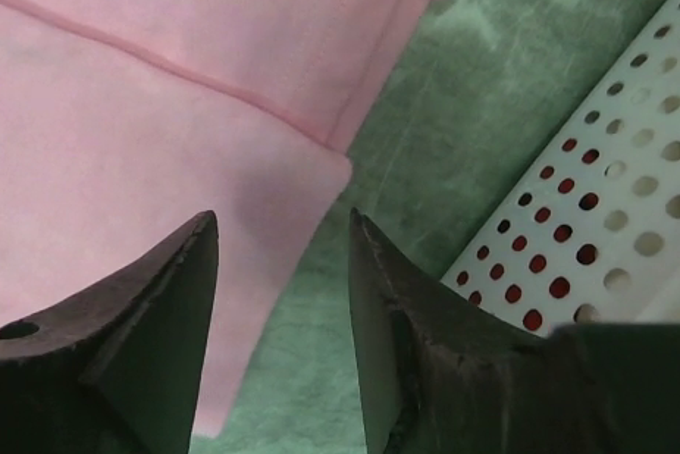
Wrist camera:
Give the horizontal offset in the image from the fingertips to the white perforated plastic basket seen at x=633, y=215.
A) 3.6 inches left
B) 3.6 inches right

B) 3.6 inches right

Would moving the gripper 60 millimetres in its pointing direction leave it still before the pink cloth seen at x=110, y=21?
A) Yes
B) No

B) No

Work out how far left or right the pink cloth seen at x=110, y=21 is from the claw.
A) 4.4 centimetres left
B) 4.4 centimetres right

A) 4.4 centimetres left

